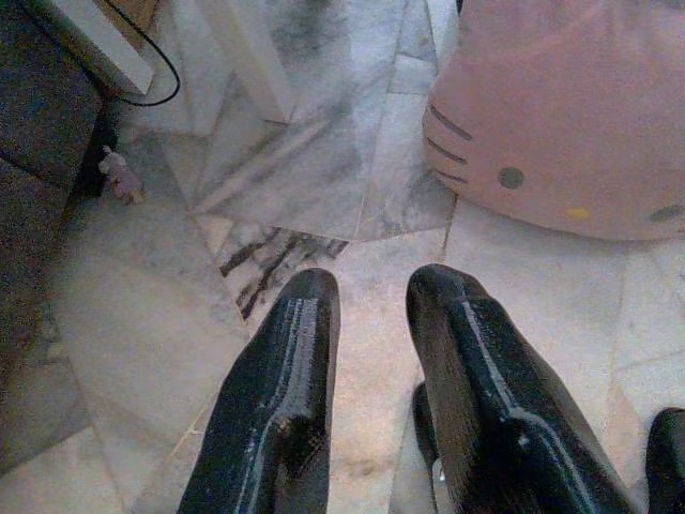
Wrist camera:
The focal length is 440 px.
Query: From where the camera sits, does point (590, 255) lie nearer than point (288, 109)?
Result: yep
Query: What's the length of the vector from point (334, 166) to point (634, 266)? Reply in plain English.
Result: Straight-line distance, point (334, 166) to point (634, 266): 47.9 cm.
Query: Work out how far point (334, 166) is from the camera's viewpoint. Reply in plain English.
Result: The camera depth at point (334, 166) is 72.7 cm.
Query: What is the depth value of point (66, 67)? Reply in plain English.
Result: The camera's distance to point (66, 67) comes out to 62.5 cm.
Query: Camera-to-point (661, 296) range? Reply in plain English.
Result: The z-distance from the camera to point (661, 296) is 62.1 cm.
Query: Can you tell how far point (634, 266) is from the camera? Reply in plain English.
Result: Measured from the camera, point (634, 266) is 63.3 cm away.
